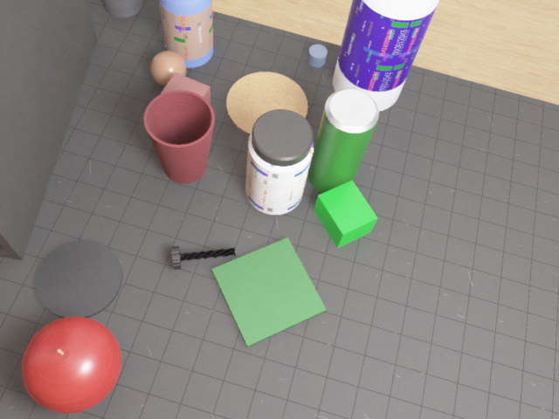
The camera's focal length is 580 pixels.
- measured distance the bolt near 196,255 to the jar near 278,161: 138 millimetres.
- camera depth of the spot at pixel 530,33: 2044 millimetres.
- the spot at pixel 39,401 camera depth: 490 millimetres.
- 3D distance between the block near 344,214 and the spot at pixel 360,6: 219 millimetres.
- estimated 3D distance, the tile near 268,291 to the spot at pixel 530,33: 1841 millimetres.
- range to the tile near 268,291: 600 millimetres.
